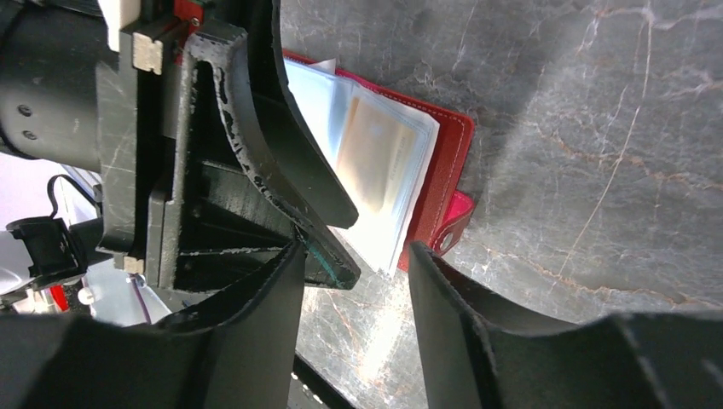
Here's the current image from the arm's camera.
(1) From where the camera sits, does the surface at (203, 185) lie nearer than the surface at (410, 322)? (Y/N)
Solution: Y
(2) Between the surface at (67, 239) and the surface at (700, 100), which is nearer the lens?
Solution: the surface at (700, 100)
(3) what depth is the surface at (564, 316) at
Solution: 183 mm
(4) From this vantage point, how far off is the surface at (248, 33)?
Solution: 141 mm
